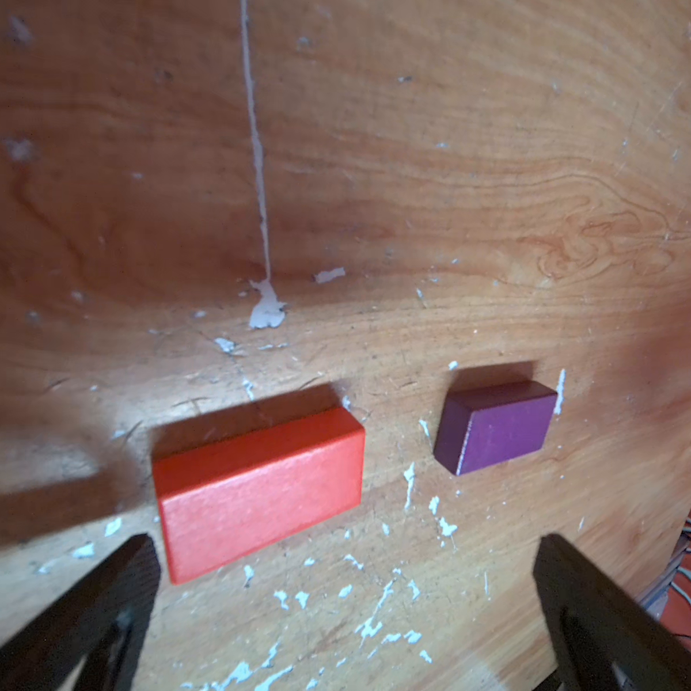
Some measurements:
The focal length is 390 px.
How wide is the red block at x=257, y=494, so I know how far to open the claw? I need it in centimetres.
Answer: about 3.2 cm
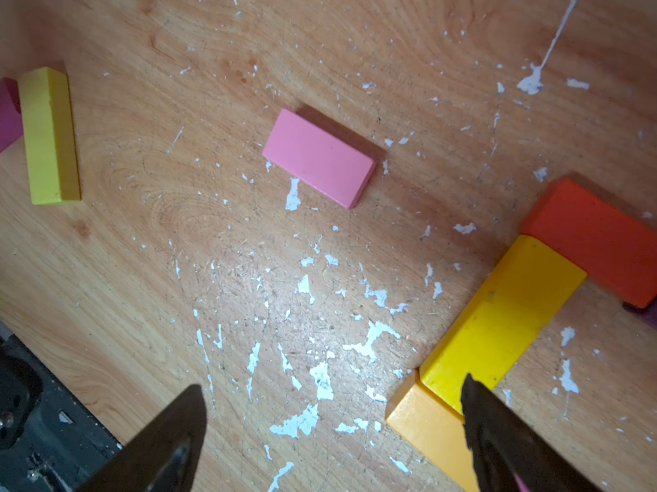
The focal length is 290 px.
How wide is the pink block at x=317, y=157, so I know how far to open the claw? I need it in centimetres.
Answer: about 2.8 cm
